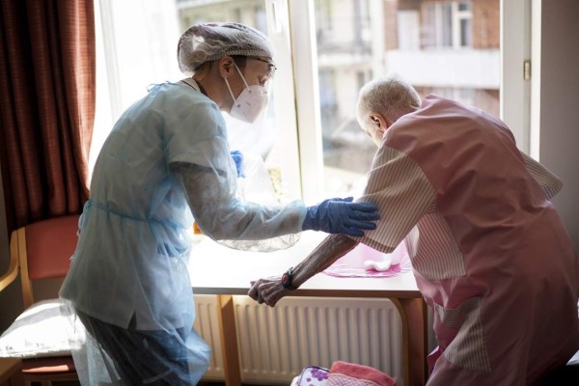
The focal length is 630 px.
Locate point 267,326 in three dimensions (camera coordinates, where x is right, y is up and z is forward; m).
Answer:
(-0.09, -0.56, 2.67)

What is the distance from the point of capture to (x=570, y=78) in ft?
7.51

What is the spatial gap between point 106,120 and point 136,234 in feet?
4.22

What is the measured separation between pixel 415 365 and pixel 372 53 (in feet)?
4.27

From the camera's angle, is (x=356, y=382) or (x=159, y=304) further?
(x=356, y=382)

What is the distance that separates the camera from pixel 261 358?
273cm

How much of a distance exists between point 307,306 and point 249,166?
822 mm

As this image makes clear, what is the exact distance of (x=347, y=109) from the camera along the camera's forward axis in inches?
109

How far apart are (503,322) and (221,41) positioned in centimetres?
99

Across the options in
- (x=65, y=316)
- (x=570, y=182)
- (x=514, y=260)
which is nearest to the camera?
(x=514, y=260)

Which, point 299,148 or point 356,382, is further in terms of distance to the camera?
point 299,148

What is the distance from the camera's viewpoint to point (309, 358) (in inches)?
105

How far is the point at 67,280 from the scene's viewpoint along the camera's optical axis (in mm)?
1698

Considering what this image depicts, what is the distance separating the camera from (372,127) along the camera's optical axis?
5.73 ft

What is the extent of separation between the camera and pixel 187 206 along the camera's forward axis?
5.70 ft

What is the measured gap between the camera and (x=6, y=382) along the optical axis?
1.45 m

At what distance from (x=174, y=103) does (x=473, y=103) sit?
150 cm

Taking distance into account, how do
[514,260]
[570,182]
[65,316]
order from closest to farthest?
[514,260]
[65,316]
[570,182]

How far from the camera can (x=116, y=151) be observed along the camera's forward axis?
1.61 metres

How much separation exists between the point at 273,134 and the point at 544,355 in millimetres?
1565

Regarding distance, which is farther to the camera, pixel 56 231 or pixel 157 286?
pixel 56 231

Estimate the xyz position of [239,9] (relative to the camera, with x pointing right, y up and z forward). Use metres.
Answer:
(-0.21, 0.78, 2.69)

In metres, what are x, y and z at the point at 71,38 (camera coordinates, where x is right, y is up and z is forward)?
(-0.87, 0.62, 2.52)
